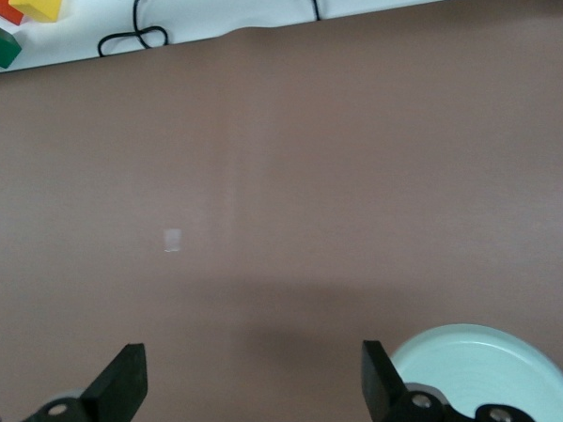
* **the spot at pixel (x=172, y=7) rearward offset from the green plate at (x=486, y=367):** 0.200 m
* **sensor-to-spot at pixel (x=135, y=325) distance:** 0.491 m
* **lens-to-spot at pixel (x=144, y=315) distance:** 0.488 m
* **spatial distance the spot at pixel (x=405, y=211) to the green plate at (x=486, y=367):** 0.164 m
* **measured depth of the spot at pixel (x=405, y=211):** 0.391 m
